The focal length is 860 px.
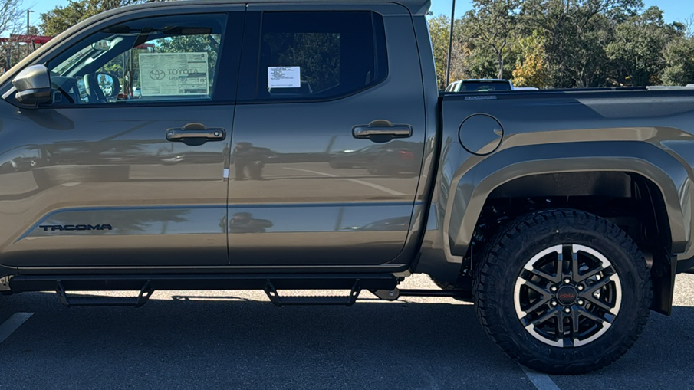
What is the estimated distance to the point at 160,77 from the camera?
178 inches

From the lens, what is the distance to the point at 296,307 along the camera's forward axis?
6.15m

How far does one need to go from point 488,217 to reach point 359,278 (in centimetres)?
94

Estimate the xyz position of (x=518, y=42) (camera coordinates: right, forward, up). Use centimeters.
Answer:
(1509, 7914, 1362)

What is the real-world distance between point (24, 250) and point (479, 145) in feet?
8.02

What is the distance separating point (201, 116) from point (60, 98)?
30.5 inches

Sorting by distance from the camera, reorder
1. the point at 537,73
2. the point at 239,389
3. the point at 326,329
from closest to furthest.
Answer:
1. the point at 239,389
2. the point at 326,329
3. the point at 537,73

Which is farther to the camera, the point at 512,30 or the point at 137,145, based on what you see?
the point at 512,30

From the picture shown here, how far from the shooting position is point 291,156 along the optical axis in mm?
4440

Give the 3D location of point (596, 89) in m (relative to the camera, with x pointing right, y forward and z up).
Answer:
(1.32, 4.77, 0.56)

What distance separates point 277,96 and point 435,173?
0.92 metres

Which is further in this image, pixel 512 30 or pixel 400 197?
pixel 512 30

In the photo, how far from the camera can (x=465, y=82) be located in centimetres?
2309

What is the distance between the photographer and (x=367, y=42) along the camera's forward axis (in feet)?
15.4

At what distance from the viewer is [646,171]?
464cm

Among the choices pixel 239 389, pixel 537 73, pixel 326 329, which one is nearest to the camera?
pixel 239 389

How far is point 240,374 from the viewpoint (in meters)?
4.56

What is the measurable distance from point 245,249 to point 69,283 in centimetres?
97

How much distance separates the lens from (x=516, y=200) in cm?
511

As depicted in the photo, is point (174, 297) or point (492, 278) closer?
point (492, 278)

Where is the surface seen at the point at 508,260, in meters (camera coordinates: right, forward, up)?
(0.84, 4.64, -0.35)

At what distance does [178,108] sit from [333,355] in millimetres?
1677

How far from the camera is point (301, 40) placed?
15.3 feet
